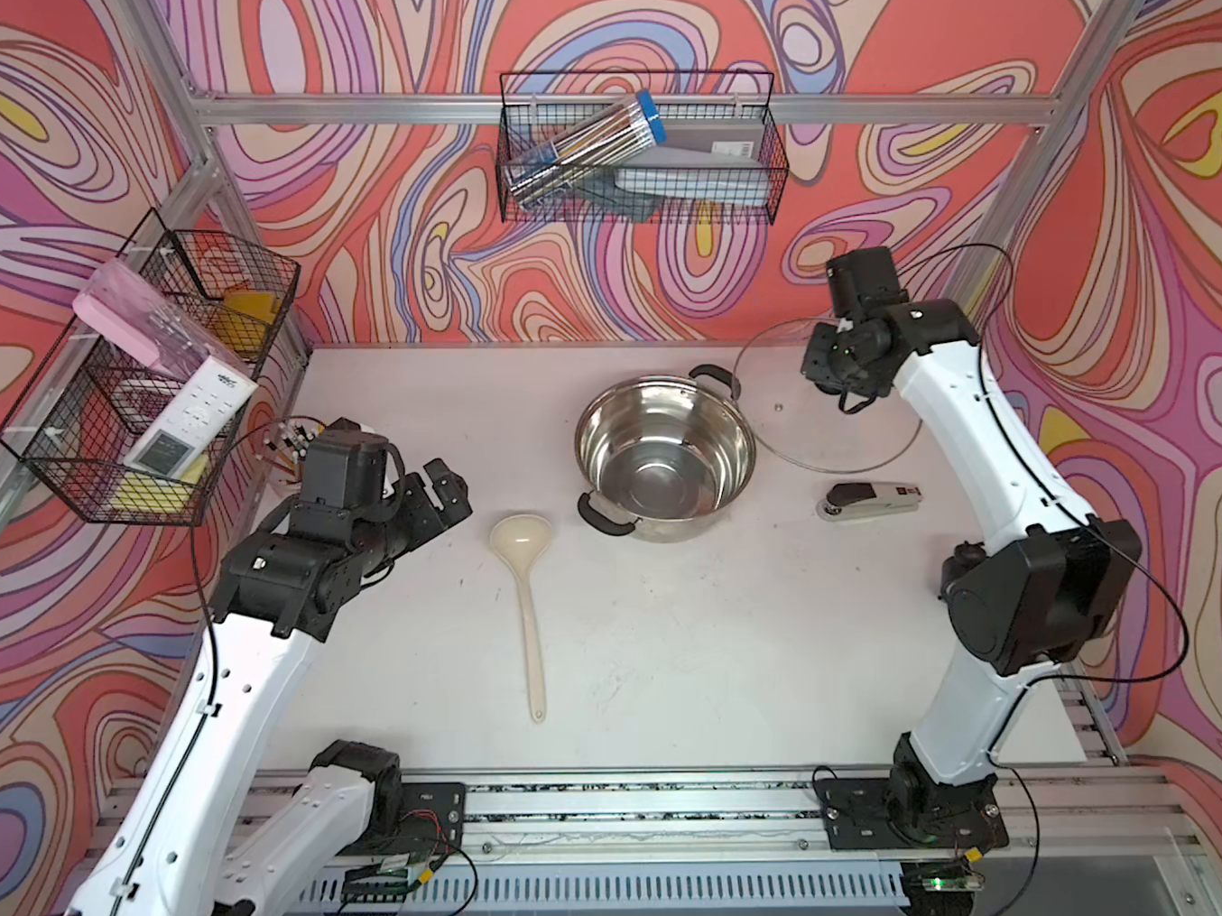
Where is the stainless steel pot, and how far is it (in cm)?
(662, 458), 106.8 cm
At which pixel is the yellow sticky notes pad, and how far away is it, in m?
(132, 494), 0.737 m
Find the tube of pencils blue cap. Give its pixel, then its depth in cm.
(563, 166), 81.1 cm
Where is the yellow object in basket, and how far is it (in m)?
(246, 315), 0.791 m
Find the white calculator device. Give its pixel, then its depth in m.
(188, 429), 0.701 m
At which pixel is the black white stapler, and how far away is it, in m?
(843, 501), 0.969 m
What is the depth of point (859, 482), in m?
0.966
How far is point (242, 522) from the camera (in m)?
1.041
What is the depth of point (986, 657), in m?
0.516
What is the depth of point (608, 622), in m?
0.901
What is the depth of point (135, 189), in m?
0.828
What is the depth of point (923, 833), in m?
0.692
